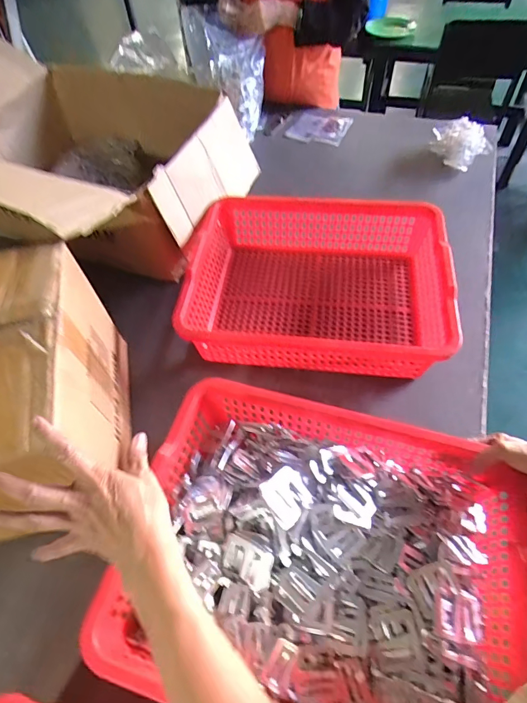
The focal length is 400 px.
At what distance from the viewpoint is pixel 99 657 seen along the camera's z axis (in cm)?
44.3

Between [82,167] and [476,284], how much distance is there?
1.222 meters

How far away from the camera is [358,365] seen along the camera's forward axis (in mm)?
732

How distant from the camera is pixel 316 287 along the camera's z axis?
881mm

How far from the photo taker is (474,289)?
134.4 centimetres

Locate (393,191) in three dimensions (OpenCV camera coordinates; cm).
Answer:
(37.8, -46.5, 117.7)

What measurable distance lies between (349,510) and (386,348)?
0.251 meters

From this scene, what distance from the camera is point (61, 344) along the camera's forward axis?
0.505 metres

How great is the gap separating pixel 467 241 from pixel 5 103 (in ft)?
4.181

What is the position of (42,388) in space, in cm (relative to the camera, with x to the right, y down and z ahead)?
(-24.7, 4.1, 45.2)

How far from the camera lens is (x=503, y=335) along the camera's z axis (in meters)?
1.653

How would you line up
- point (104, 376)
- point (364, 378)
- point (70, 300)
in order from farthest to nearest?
1. point (364, 378)
2. point (104, 376)
3. point (70, 300)

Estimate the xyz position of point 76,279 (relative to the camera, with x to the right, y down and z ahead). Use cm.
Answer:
(-28.4, -10.9, 61.4)

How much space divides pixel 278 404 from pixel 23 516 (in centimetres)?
35.4

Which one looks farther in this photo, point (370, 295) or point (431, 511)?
point (370, 295)

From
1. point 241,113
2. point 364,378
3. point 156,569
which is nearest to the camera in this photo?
point 156,569

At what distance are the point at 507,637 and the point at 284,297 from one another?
0.644 metres

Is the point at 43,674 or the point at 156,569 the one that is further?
the point at 43,674

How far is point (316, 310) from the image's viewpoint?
85.3 centimetres

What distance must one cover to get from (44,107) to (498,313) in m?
1.744

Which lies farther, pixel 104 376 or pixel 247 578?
pixel 104 376

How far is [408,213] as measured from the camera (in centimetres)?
84.3

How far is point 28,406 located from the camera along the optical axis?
17.47 inches
